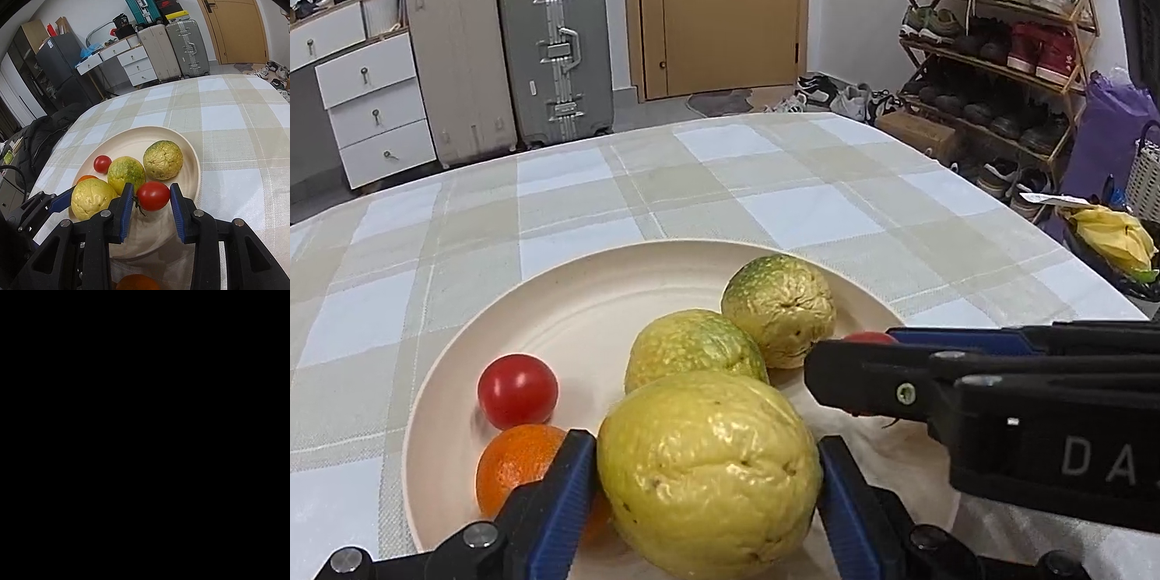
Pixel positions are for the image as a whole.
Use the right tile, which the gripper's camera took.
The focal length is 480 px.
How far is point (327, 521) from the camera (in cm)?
16.2
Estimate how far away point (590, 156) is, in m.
0.471
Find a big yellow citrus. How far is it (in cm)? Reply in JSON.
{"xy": [708, 475], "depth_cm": 8.7}
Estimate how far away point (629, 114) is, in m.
2.276
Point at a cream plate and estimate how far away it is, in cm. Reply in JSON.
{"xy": [467, 376], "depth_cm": 21.0}
